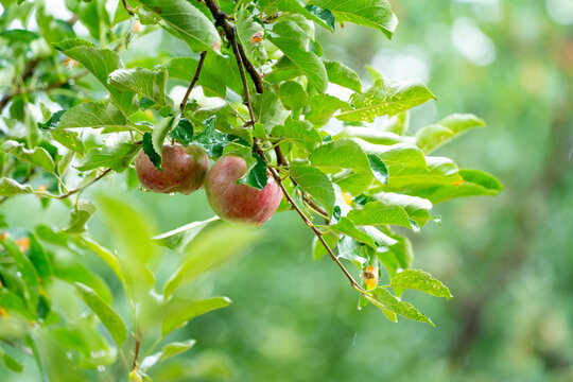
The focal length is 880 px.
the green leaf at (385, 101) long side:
0.091m
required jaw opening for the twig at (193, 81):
0.005m
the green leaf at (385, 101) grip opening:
0.037m
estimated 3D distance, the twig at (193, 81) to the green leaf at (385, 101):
0.189m
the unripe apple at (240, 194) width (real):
0.069m
